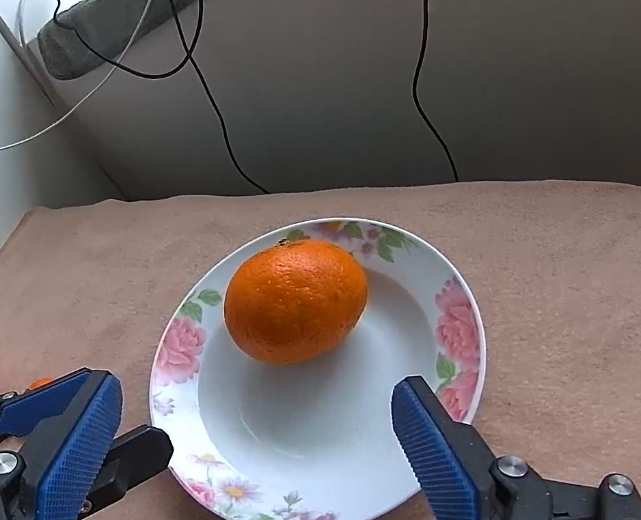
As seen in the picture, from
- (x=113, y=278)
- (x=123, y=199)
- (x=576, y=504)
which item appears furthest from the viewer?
(x=123, y=199)

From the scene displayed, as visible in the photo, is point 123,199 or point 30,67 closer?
point 30,67

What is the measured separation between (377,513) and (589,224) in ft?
0.719

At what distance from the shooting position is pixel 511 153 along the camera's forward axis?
40.0cm

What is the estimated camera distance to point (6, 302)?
36.4 centimetres

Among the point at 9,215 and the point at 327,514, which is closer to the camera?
the point at 327,514

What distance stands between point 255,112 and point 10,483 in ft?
1.429

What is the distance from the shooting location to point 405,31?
0.332 meters

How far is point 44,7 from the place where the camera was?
16.70 inches

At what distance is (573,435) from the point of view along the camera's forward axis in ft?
0.557

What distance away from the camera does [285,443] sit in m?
0.207

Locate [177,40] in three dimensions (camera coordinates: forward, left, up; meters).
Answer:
(0.384, 0.143, 0.235)

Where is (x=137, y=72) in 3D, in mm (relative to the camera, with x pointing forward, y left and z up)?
(423, 206, 222)

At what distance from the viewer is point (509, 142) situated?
391 millimetres

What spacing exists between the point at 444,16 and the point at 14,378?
0.497 meters

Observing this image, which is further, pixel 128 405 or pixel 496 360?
pixel 128 405

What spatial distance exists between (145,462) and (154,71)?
432 millimetres

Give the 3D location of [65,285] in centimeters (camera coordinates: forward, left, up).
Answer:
(34.8, 24.1, -2.4)

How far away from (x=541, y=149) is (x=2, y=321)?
0.593 m

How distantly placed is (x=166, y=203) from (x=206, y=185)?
0.605 feet

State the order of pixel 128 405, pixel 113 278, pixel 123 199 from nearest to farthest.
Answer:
pixel 128 405 < pixel 113 278 < pixel 123 199

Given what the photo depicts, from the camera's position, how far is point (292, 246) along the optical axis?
0.212 metres

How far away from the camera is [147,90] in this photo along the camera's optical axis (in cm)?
44.5
